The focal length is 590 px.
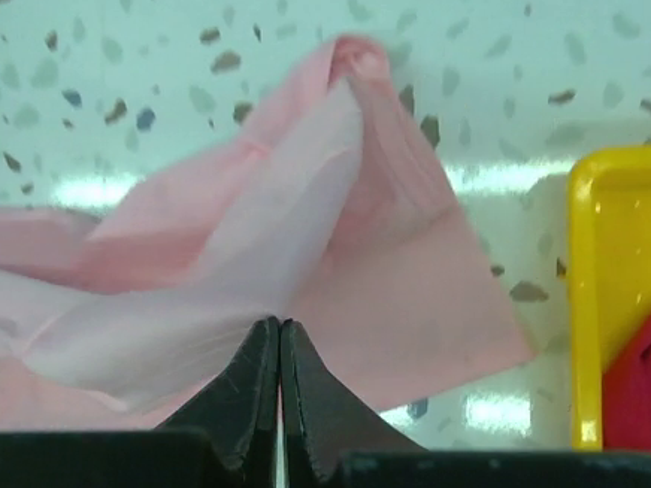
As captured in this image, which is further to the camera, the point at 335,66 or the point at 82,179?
the point at 82,179

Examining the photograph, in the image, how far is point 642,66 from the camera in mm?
337

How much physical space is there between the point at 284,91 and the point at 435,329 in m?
0.17

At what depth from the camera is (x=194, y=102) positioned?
14.91 inches

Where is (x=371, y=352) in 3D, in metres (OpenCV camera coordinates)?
(0.027, 0.067, 0.361)

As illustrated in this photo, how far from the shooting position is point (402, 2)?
1.173 ft

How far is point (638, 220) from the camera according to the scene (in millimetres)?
335

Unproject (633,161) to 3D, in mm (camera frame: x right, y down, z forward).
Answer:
(141, -38, 280)

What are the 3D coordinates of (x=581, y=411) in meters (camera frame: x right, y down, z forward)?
(0.121, 0.079, 0.283)

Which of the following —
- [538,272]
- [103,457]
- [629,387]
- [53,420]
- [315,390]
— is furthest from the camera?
[53,420]

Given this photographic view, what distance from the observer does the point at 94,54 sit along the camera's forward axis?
0.39m

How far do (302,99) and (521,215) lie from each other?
144 mm

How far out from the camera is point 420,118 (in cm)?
35.6

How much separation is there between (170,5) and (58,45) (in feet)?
0.28

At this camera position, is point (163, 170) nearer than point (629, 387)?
No

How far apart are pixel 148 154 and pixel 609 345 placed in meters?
0.30

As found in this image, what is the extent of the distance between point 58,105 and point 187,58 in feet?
0.32

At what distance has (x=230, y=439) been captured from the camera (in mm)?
75

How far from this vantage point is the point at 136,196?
361 millimetres

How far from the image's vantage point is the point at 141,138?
38.5cm

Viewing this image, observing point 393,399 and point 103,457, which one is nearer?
point 103,457

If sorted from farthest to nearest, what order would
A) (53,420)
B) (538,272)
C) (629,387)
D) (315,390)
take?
(53,420) → (538,272) → (629,387) → (315,390)
